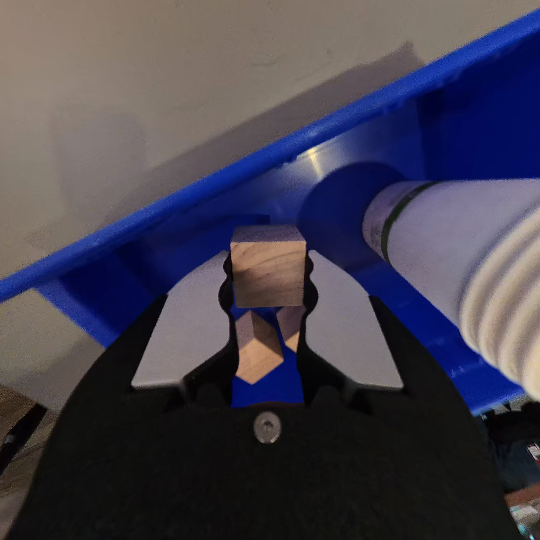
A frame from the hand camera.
What's the camera-distance offset of the surface at (23, 204) beyond the surface at (488, 217)? A rough figure will do. about 2 inches
How far off is the surface at (198, 428) from whoever took this picture? A rough figure will do. about 2 inches
Depth of the surface at (159, 275) minus depth of the surface at (476, 331)? A rough figure will do. about 3 inches
Which is nearer to us in this shot, the surface at (398, 279) or the surface at (274, 126)? the surface at (274, 126)
